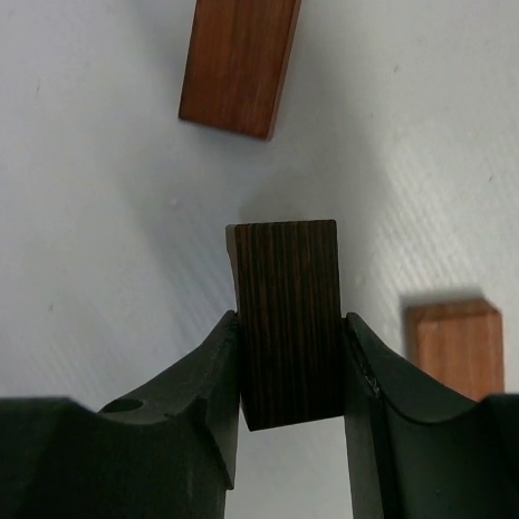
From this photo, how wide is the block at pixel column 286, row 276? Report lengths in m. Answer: Roughly 0.028 metres.
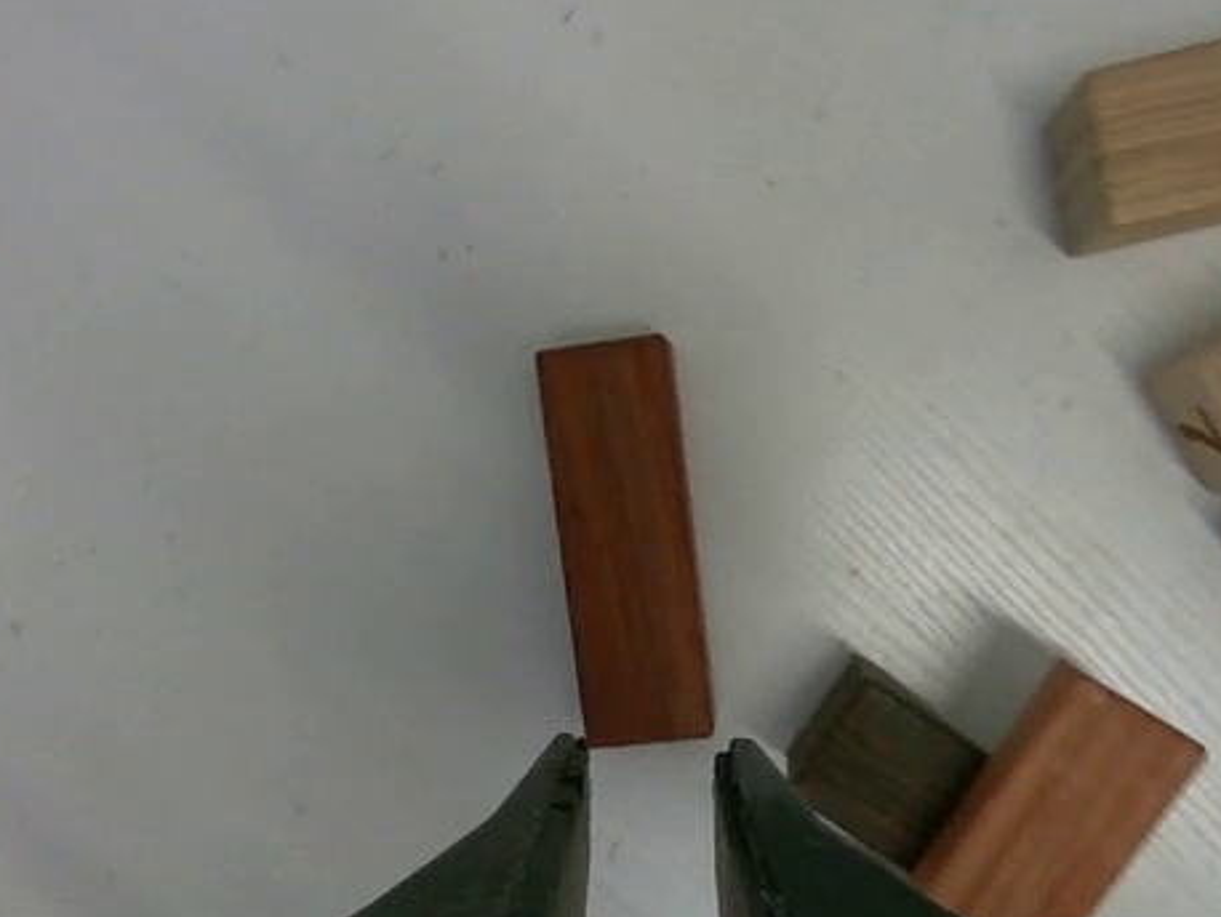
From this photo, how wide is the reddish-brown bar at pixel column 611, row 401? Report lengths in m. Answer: Roughly 0.028 metres.
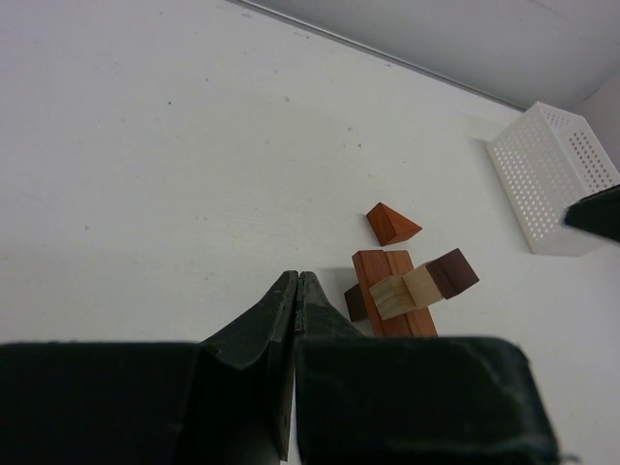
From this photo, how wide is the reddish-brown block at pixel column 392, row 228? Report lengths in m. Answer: Roughly 0.051 metres.
